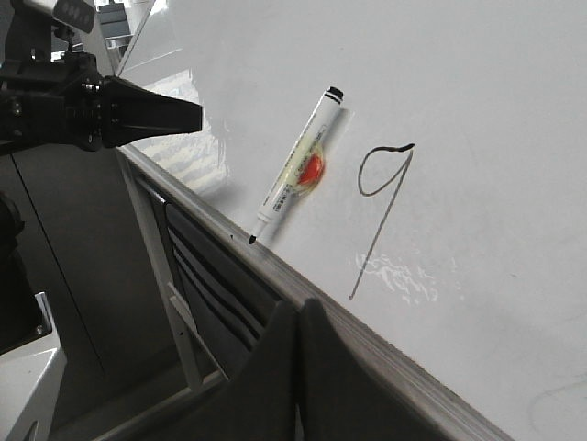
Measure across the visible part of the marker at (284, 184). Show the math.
Actual size ~ 14.4 cm
Opposite edges: (251, 243), (338, 90)
Size in the image = sqrt((338 - 251)**2 + (243 - 90)**2) = 176 px
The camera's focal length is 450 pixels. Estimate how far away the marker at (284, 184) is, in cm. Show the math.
Depth = focal length * actual size / size in the image = 450 * 14.4 / 176 = 36.8 cm
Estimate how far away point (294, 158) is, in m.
0.35
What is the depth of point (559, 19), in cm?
25.5
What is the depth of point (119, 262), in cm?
112.3
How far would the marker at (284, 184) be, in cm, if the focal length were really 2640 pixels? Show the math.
Depth = focal length * actual size / size in the image = 2640 * 14.4 / 176 = 216.0 cm
